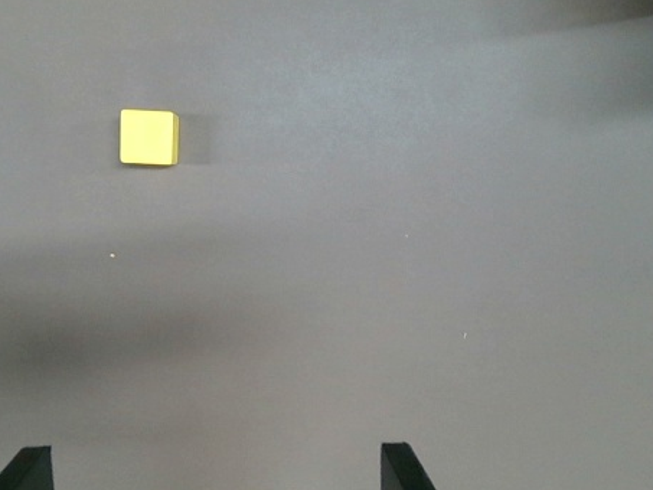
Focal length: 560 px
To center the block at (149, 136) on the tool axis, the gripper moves 8.4cm left and 12.5cm up.
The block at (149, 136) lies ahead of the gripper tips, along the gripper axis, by 37.6cm.
